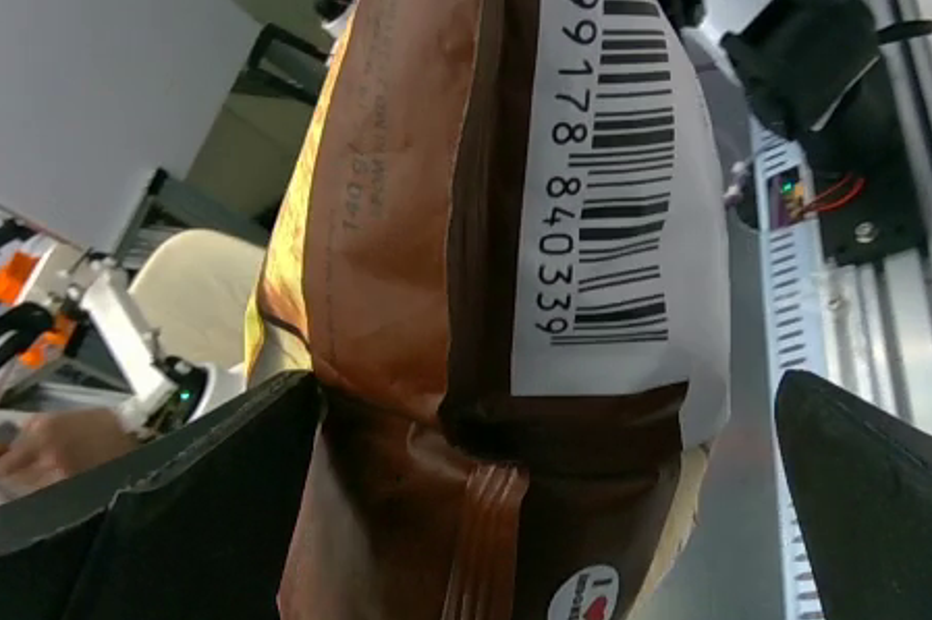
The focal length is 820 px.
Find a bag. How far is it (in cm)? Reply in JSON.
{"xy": [492, 276], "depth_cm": 11.8}
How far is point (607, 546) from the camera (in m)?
0.124
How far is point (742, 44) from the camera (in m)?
0.524
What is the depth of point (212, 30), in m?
2.482
